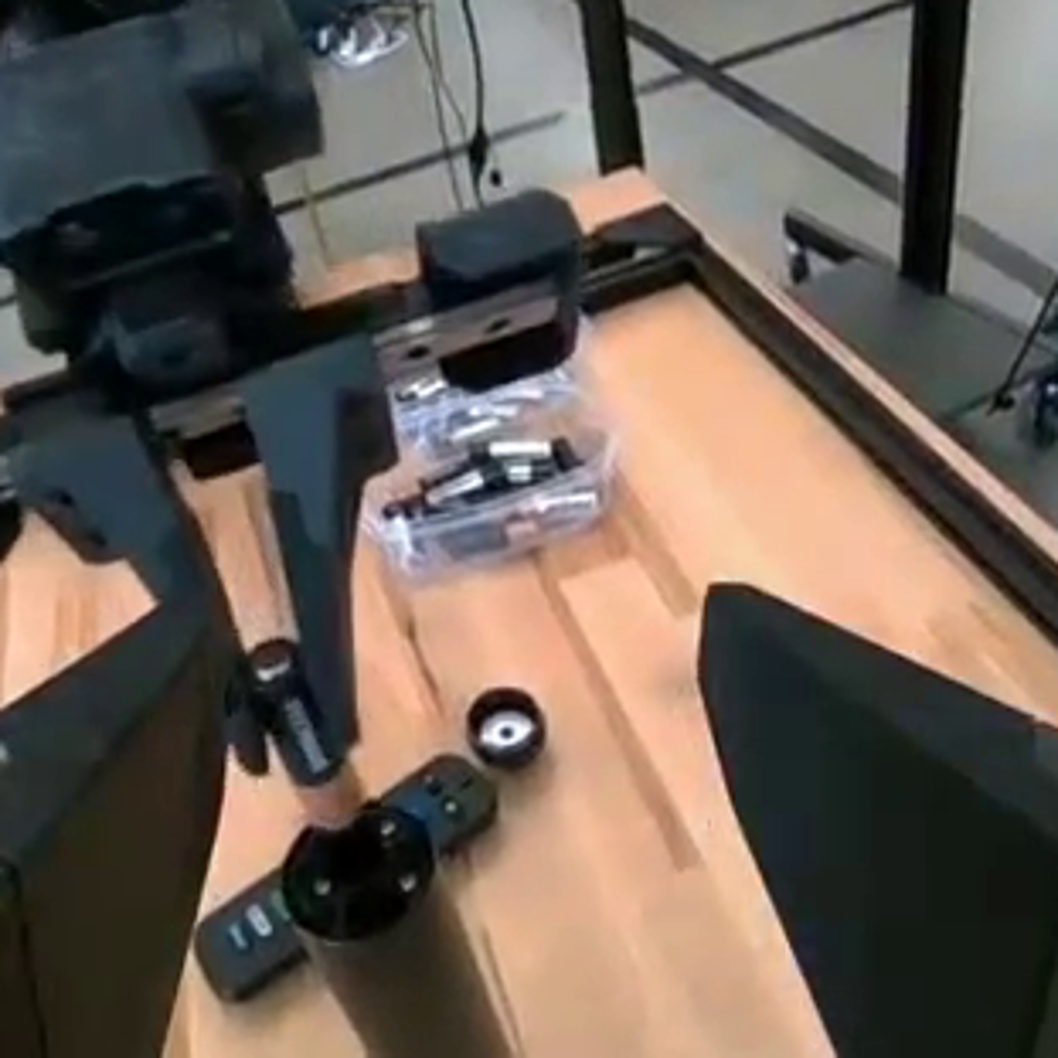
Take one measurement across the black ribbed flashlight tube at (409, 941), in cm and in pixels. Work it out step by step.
Actual size ≈ 3.4 cm
Edge pixels: (324, 975), (460, 922)
Apparent size = √((460 - 324)² + (975 - 922)²) = 146 px
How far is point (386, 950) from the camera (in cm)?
23.8
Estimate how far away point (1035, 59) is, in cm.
258.4
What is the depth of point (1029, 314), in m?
1.855
